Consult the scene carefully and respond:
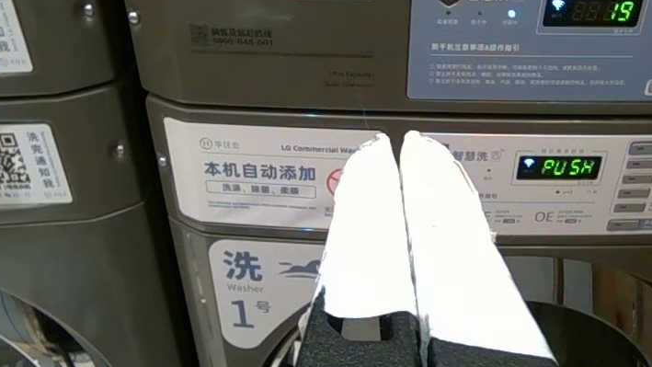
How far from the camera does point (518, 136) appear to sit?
1.590 feet

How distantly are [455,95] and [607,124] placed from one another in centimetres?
12.9

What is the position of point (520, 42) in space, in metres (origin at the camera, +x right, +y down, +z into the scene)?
(0.144, -0.105, 0.439)

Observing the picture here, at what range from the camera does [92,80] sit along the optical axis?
531mm

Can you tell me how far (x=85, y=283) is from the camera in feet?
2.102

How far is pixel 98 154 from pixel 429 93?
31.3 centimetres

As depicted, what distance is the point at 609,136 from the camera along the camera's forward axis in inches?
19.00

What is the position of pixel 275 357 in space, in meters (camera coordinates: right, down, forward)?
(-0.056, 0.191, 0.664)

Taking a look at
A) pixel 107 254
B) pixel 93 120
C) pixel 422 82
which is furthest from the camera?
pixel 107 254

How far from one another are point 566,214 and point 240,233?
0.978 feet

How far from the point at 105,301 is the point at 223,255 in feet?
0.541

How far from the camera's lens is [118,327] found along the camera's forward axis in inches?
26.77

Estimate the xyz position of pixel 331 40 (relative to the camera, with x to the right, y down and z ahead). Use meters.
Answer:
(0.004, -0.108, 0.451)

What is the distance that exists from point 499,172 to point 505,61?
0.101 metres

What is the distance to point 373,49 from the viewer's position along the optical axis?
45.2 cm

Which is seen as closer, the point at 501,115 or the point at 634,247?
the point at 501,115

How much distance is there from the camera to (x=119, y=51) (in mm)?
534

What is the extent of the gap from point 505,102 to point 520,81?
0.021 metres

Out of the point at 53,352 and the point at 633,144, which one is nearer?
the point at 633,144

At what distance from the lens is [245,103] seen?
49.1 cm

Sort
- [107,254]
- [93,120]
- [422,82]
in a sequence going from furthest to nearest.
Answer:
[107,254] > [93,120] > [422,82]

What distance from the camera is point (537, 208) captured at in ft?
1.719

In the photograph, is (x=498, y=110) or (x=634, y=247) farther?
(x=634, y=247)
